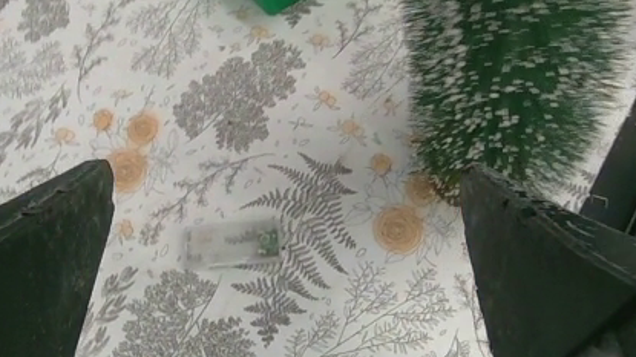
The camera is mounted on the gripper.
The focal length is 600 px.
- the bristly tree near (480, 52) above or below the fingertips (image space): above
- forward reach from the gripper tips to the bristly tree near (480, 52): 3.7 in
